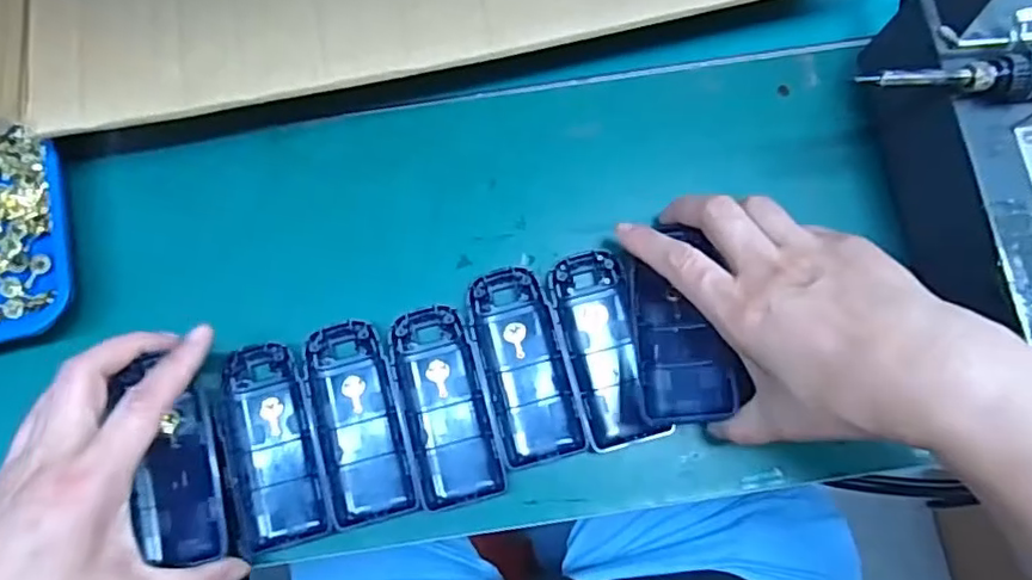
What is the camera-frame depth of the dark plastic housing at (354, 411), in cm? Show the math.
Edge pixels: (336, 324), (378, 518)
Physical span across the line of sight ≈ 10.7 cm
Span in the image = √((378 - 336)² + (518 - 324)²) = 198 px
Focal length ≈ 670 px
Distance from the camera = focal length × physical span / span in the image = 670 × 10.7 / 198 = 36.2 cm
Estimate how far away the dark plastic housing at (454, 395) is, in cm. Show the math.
Edge pixels: (421, 308), (470, 501)
Physical span across the line of sight ≈ 10.8 cm
Span in the image = √((470 - 421)² + (501 - 308)²) = 199 px
Distance from the camera = focal length × physical span / span in the image = 670 × 10.8 / 199 = 36.4 cm
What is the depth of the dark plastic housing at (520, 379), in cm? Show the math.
Edge pixels: (499, 269), (550, 459)
Physical span across the line of sight ≈ 10.8 cm
Span in the image = √((550 - 499)² + (459 - 269)²) = 197 px
Distance from the camera = focal length × physical span / span in the image = 670 × 10.8 / 197 = 36.7 cm
